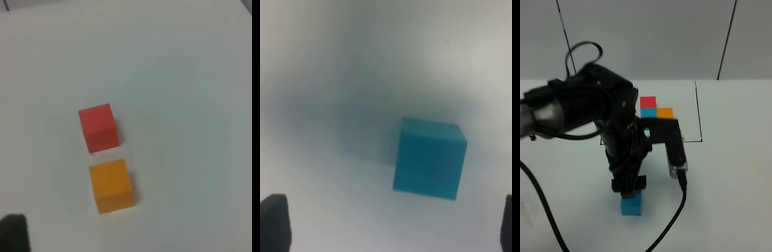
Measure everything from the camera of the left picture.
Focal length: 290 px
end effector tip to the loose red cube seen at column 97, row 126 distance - 297 millimetres
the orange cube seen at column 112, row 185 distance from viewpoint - 344 millimetres
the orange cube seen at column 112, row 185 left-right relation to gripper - left
